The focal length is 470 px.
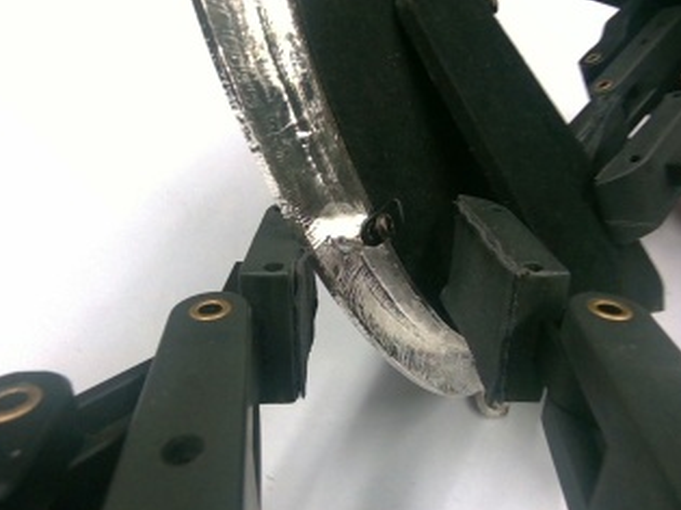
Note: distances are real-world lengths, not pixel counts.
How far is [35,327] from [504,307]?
0.14 metres

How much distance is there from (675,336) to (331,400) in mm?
140

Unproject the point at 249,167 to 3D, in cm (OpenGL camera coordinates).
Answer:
(-4.0, 3.9, -20.8)

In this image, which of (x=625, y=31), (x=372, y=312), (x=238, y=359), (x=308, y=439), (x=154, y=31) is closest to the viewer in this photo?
(x=238, y=359)

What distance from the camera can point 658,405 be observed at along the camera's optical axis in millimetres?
51

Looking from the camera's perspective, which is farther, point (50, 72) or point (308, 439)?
point (50, 72)

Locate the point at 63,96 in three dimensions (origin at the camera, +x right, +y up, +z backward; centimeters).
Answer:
(-13.0, 7.5, -22.2)

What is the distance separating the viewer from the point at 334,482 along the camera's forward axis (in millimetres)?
129

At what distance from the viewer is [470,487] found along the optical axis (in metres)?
0.13

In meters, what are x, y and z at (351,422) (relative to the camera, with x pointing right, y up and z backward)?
(0.003, -0.051, -0.141)

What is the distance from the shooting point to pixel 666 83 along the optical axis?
0.17 metres

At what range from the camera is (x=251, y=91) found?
0.08m

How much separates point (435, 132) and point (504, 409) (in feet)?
0.31

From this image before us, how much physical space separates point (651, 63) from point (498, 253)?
0.14 metres

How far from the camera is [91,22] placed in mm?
271

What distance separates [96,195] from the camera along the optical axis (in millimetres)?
185

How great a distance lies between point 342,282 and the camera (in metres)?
0.09

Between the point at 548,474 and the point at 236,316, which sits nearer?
the point at 236,316

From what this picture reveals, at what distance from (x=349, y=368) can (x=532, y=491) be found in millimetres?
65

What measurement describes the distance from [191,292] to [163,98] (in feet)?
0.40

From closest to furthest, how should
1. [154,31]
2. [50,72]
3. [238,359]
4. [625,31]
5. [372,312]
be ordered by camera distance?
[238,359] < [372,312] < [625,31] < [50,72] < [154,31]

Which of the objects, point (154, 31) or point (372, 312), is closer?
point (372, 312)

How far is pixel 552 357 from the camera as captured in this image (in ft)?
0.23
